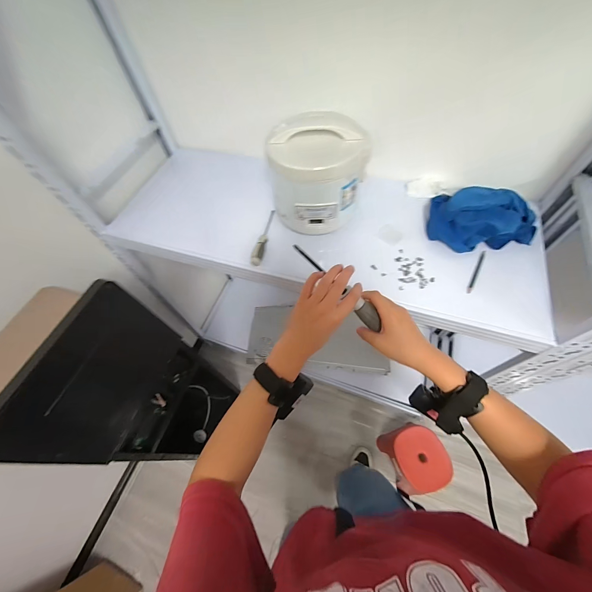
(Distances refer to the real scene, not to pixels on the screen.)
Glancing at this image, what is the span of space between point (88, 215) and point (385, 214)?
0.784 m

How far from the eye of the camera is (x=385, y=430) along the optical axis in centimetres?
132.9

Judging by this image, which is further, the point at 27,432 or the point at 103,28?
the point at 103,28

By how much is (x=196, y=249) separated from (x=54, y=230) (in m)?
0.480

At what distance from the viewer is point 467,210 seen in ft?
2.078

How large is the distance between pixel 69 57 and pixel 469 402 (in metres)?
1.032

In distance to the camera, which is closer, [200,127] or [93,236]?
[93,236]

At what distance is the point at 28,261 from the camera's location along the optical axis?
55.0 centimetres

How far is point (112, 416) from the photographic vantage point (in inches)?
25.30

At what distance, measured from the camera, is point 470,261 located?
62.6cm

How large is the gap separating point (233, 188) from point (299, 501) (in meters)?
1.365

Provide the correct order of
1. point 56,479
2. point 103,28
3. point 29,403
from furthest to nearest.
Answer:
point 56,479 → point 103,28 → point 29,403

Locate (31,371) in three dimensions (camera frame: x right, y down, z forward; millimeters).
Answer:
(-434, 123, 451)

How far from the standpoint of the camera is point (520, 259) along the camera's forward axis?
0.631 metres

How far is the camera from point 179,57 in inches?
31.12

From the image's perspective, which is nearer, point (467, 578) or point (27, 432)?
point (467, 578)

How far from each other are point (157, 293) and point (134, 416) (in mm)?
500

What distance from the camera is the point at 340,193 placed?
582 millimetres

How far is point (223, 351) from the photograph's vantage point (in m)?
1.551

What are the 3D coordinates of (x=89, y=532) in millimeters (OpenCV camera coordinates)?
(-860, 982, 1143)

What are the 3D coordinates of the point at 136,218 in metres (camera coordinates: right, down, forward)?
(-0.512, -0.250, 0.882)

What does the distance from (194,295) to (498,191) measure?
1.217 meters

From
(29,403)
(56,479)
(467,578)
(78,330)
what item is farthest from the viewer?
(56,479)
